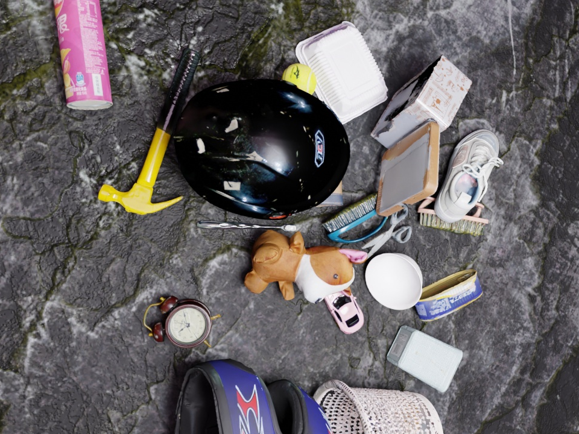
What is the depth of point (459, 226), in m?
1.095
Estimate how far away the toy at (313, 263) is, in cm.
98.1
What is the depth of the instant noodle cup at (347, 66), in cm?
105.5
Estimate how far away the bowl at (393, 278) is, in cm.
107.9
